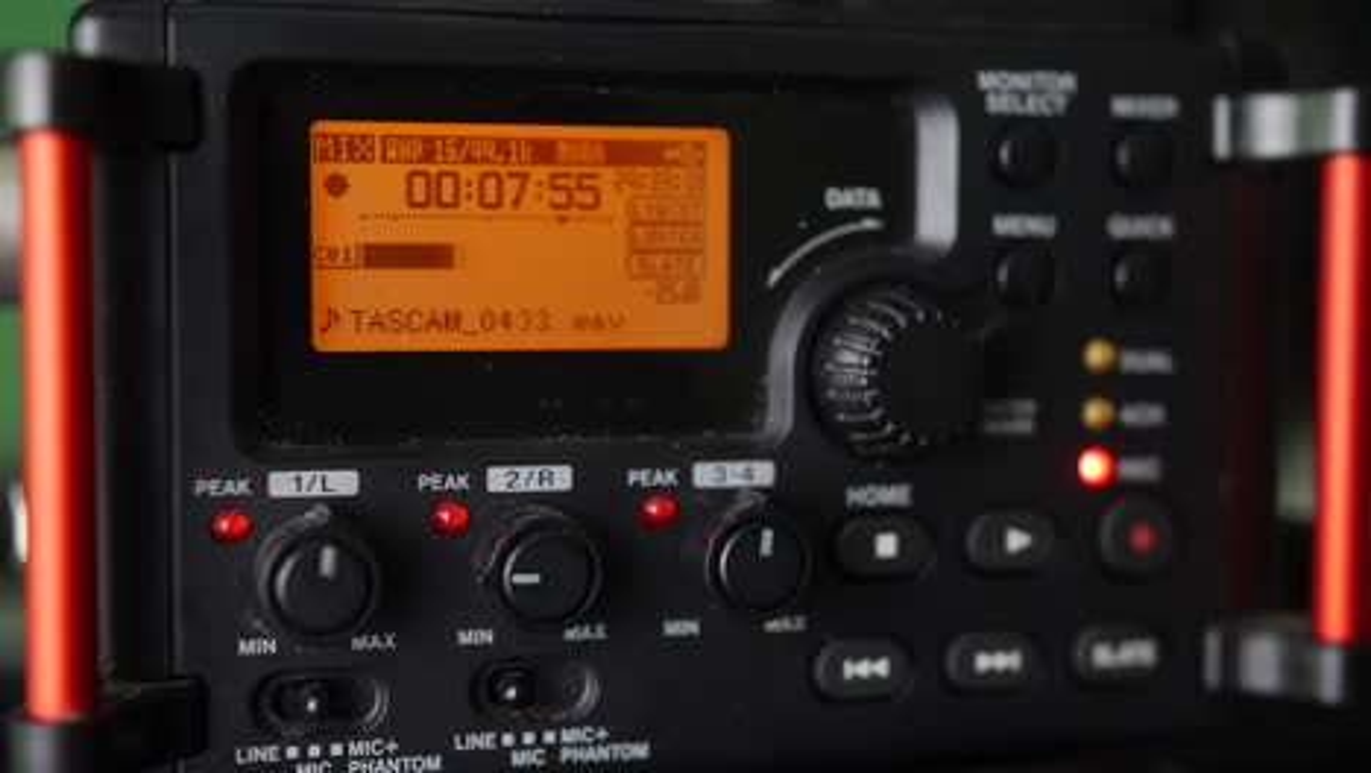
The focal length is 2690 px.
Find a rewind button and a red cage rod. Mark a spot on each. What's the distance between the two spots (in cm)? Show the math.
Rewind button: pixel (862, 669), depth ~ 34.0 cm
Red cage rod: pixel (60, 426), depth ~ 30.1 cm
Offset in the image plane ~ 9.7 cm
Depth offset = 34.0 - 30.1 = 3.9 cm
Straight-line distance = sqrt(offset in the image plane**2 + depth offset**2) = sqrt(9.7**2 + 3.9**2) = 10.5 cm
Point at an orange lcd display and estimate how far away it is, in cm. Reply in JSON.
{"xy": [517, 238], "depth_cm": 32.9}
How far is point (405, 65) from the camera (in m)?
0.322
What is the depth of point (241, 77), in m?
0.316
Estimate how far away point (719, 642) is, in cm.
33.5
